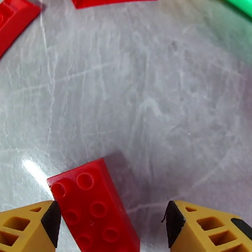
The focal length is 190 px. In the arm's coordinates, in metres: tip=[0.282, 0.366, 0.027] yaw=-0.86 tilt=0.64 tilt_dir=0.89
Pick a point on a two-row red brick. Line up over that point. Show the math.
Two-row red brick: pixel (91, 200)
Going straight down, the gripper lands at: (115, 211)
Gap right in the image ≈ -0.012 m
Gap up in the image ≈ 0.005 m
Image right, in the arm's axes = (cos(yaw), sin(yaw)) = (cos(-0.86), sin(-0.86)) = (0.652, -0.758)
Image up, in the arm's axes = (-sin(yaw), cos(yaw)) = (0.758, 0.652)
Move = gap right × image right + gap up × image up = -0.012 × (0.652, -0.758) + 0.005 × (0.758, 0.652) = (-0.004, 0.012) m
Target = tip + move = (0.282, 0.366) + (-0.004, 0.012) = (0.278, 0.378) m
Length of the move = √((-0.004)² + 0.012²) = 0.013 m
Lined up before the move (within 0.02 m)? 0.013 < 0.02, so yes
